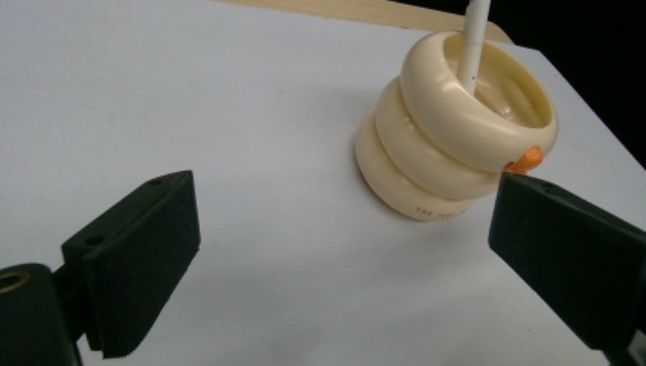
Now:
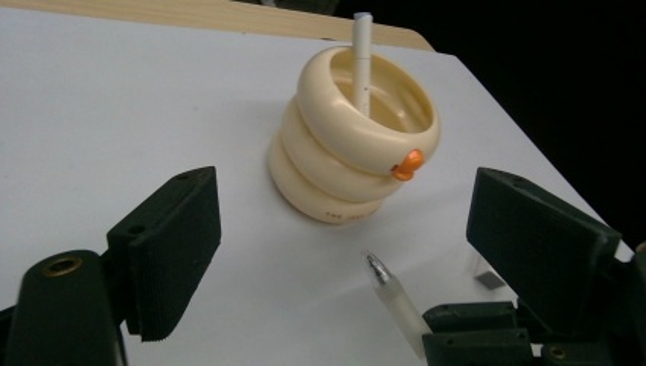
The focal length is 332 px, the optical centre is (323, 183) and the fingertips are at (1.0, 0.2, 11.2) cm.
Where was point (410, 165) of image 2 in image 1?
[526, 163]
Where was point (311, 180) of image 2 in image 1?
[404, 171]
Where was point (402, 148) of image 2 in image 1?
[521, 144]
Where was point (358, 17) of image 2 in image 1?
[473, 1]
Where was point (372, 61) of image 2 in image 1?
[482, 48]
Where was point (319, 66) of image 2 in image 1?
[429, 49]
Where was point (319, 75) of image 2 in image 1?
[430, 58]
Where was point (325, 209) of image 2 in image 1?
[415, 204]
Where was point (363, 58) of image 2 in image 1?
[476, 44]
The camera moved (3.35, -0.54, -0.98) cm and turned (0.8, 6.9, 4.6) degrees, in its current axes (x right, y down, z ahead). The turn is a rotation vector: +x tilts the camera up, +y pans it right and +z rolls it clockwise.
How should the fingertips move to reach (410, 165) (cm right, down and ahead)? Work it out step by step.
Same point in image 1: (526, 163)
Lens distortion: small
Corrected for the turn = (526, 163) rotated by (-0.8, -6.9, -4.6) degrees = (473, 155)
Shift in x = 473 - 410 = 63 px
Pixels from centre = 473 - 323 = 150 px
Depth = (focal length · move right - pixels from centre · move ahead) / shift = (332 · 3.35 - 150 · (-0.98)) / 63 = (1112.2 - (-147)) / 63 = 1259.2 / 63 = 20.0 cm
Right of the camera = (x - centre x) · depth / focal length = (410 - 323) · 20.0 / 332 = 5.2 cm
Down from the camera = (y - centre y) · depth / focal length = (165 - 183) · 20.0 / 332 = -1.1 cm
From the fingertips = (right, down, depth) - fingertips = (5.2, -1.1, 20.0) - (1.0, 0.2, 11.2) = (4.2, -1.3, 8.8) cm
If I closed now, would that point be between the fingertips? no
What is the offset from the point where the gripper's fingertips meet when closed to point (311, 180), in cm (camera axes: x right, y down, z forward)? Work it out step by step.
Same point in image 1: (404, 171)
Lens distortion: small
Corrected for the turn = (404, 171) rotated by (-0.8, -6.9, -4.6) degrees = (362, 171)
Shift in x = 362 - 311 = 51 px
Pixels from centre = 362 - 323 = 39 px
Depth = (focal length · move right - pixels from centre · move ahead) / shift = (332 · 3.35 - 39 · (-0.98)) / 51 = (1112.2 - (-38.22)) / 51 = 1150.42 / 51 = 22.6 cm
Right of the camera = (x - centre x) · depth / focal length = (311 - 323) · 22.6 / 332 = -0.8 cm
Down from the camera = (y - centre y) · depth / focal length = (180 - 183) · 22.6 / 332 = -0.2 cm
From the fingertips = (right, down, depth) - fingertips = (-0.8, -0.2, 22.6) - (1.0, 0.2, 11.2) = (-1.8, -0.4, 11.4) cm
If I closed now, would that point be between the fingertips? no
